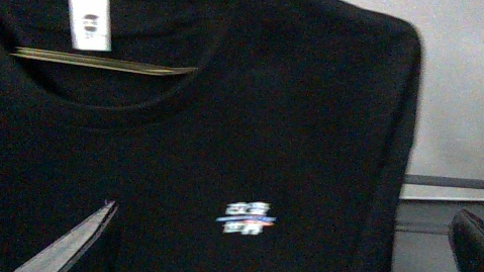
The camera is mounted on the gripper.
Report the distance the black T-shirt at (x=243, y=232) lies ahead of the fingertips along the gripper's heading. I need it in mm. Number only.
159
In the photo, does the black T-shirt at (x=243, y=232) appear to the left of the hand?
yes
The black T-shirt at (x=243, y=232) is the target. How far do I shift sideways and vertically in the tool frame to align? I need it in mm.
left by 12 / down by 149
